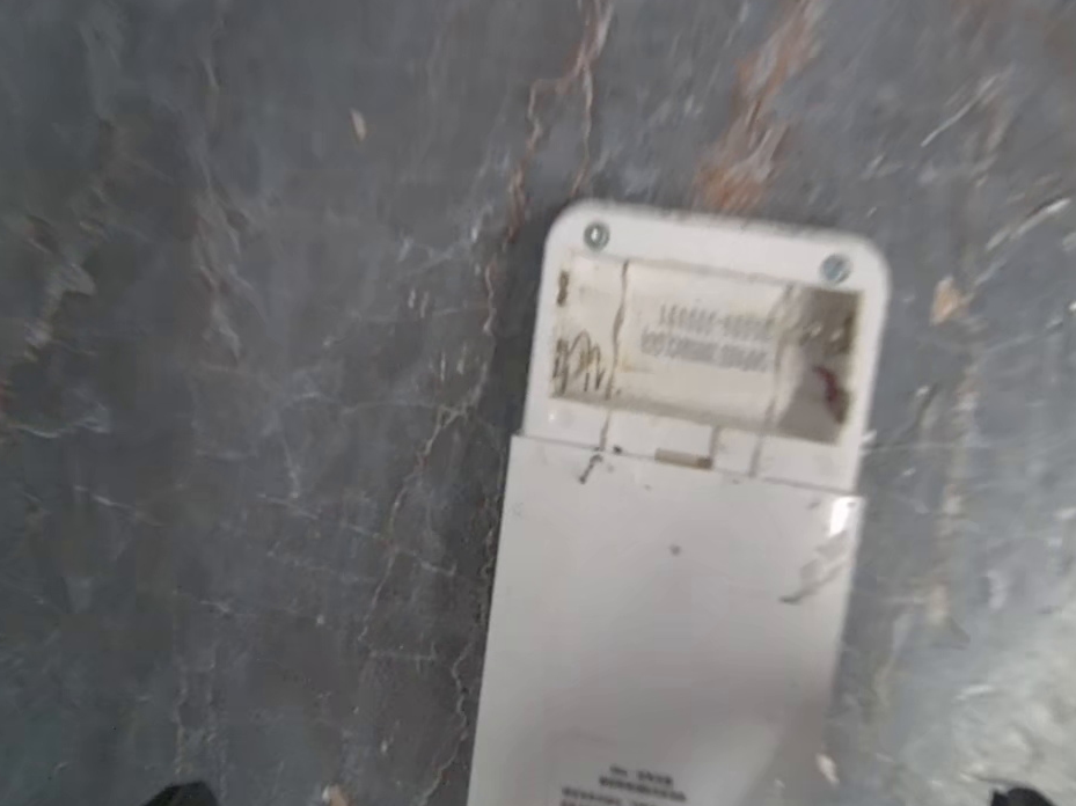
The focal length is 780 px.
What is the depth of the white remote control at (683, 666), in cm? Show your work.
Actual size ≈ 5.5 cm
Edges: (485, 640), (833, 686)
Size in the image = sqrt((833 - 485)^2 + (686 - 640)^2) = 351 px
Distance from the camera = focal length * actual size / size in the image = 780 * 5.5 / 351 = 12.2 cm
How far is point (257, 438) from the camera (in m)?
0.15
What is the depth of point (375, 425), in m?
0.14
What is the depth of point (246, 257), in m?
0.14
